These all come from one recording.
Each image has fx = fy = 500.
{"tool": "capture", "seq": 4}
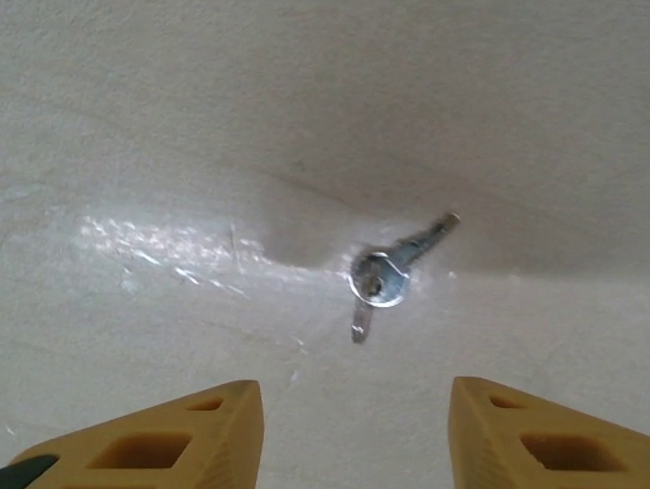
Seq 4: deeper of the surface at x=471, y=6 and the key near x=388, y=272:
the key near x=388, y=272
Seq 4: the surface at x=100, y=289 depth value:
5.1 inches
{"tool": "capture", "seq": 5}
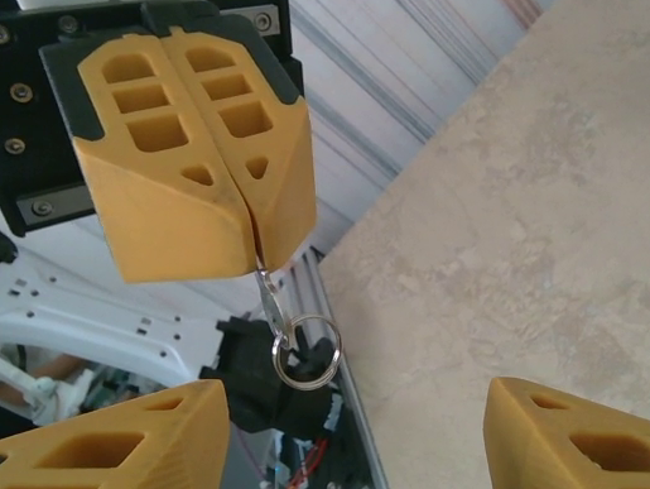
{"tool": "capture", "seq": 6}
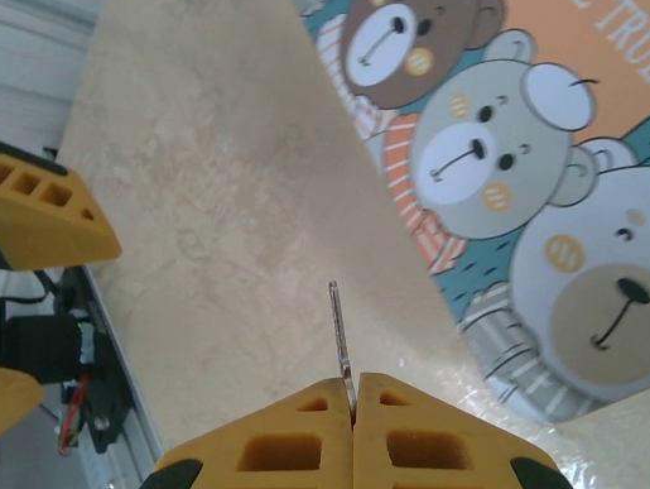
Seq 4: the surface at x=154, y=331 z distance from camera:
5.3 inches
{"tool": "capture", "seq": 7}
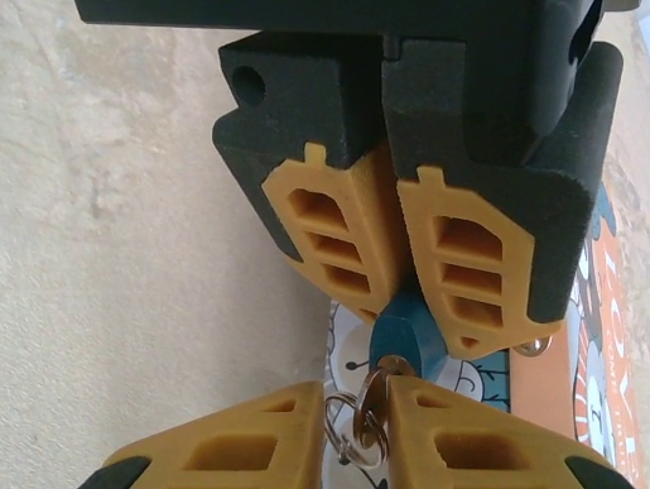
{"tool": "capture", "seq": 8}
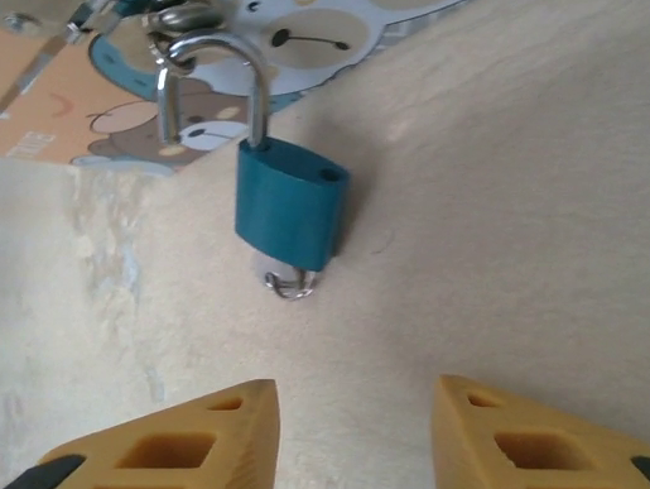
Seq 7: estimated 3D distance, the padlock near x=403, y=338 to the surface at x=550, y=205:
1.8 inches
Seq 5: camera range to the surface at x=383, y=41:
26.5 inches
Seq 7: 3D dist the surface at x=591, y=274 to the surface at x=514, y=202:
4.9 inches
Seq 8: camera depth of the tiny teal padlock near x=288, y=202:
4.1 inches
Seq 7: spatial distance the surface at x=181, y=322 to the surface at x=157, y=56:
4.2 inches
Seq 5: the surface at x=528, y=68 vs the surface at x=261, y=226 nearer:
the surface at x=261, y=226
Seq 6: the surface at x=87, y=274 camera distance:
20.4 inches
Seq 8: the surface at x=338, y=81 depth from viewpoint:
4.6 inches
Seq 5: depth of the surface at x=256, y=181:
3.9 inches
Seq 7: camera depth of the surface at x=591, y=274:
6.6 inches
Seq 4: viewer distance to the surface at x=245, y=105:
4.1 inches
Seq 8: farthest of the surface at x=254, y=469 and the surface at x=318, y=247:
the surface at x=318, y=247
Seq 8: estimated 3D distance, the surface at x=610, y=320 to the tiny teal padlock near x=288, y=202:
2.5 inches
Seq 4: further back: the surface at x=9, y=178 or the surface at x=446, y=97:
the surface at x=9, y=178
